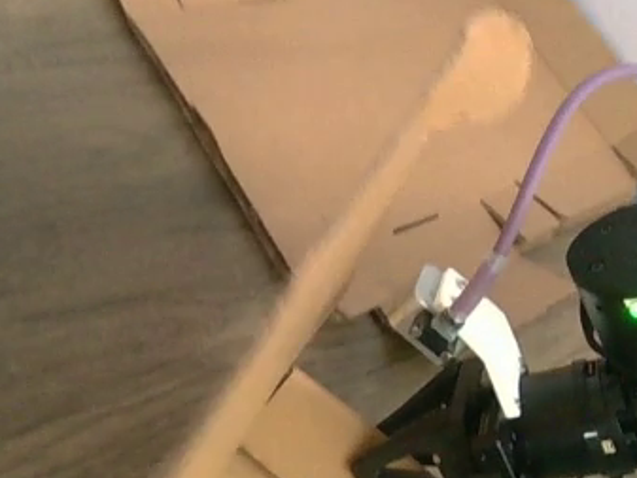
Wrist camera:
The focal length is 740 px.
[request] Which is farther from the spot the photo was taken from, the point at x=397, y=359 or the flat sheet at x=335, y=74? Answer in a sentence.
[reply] Between the point at x=397, y=359 and the flat sheet at x=335, y=74, the one lying at greater depth is the flat sheet at x=335, y=74.
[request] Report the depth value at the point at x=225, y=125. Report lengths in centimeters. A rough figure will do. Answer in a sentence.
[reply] Seen from the camera, the point at x=225, y=125 lies at a depth of 58 centimeters.
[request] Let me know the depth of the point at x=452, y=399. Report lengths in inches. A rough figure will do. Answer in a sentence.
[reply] Looking through the camera, the point at x=452, y=399 is about 16 inches away.
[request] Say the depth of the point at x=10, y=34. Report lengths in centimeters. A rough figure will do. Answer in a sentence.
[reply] The point at x=10, y=34 is at a depth of 54 centimeters.
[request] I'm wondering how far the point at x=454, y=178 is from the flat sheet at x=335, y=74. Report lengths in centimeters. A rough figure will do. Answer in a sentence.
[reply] A string stretched from the flat sheet at x=335, y=74 to the point at x=454, y=178 would measure 14 centimeters.
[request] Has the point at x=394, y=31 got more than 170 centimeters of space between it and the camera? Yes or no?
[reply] no
